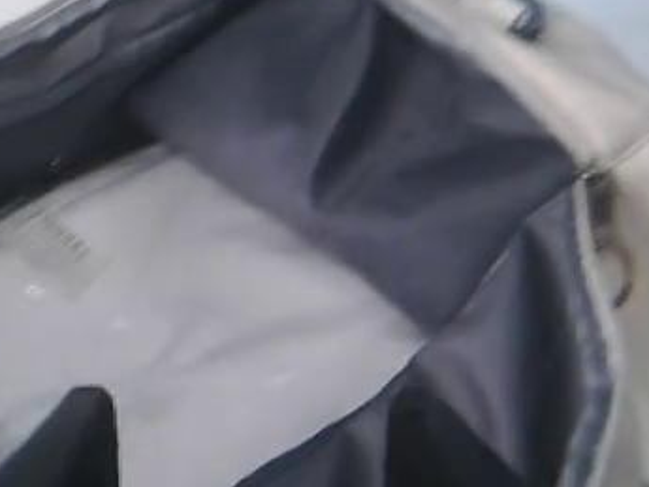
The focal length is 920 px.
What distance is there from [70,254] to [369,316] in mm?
156

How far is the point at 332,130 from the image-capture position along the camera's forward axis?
0.452 metres

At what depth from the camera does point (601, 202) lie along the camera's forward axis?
403 millimetres

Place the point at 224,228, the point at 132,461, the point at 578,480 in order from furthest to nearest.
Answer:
the point at 224,228
the point at 132,461
the point at 578,480

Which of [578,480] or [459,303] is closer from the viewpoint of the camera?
[578,480]

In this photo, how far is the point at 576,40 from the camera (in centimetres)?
44.7

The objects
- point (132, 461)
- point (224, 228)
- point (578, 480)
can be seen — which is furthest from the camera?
point (224, 228)

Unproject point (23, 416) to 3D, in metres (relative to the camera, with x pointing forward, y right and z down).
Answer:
(0.415, -0.137, 0.079)

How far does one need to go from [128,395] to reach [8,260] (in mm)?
100

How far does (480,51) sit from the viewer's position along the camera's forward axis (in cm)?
43.0

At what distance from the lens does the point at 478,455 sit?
0.325 feet

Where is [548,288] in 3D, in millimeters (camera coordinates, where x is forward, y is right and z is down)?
(382, 89, 18)

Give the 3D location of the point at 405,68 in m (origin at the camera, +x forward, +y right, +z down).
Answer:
(0.480, 0.041, -0.090)

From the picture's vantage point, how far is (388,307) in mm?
472

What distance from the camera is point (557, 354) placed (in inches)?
14.29

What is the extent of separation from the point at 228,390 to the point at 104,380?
59 mm

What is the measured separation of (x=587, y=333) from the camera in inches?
13.66

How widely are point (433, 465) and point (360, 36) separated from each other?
400 mm

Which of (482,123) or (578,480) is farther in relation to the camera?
(482,123)

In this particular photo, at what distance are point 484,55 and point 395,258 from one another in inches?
4.01

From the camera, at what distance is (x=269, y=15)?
497 millimetres

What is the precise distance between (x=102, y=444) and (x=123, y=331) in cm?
35.5
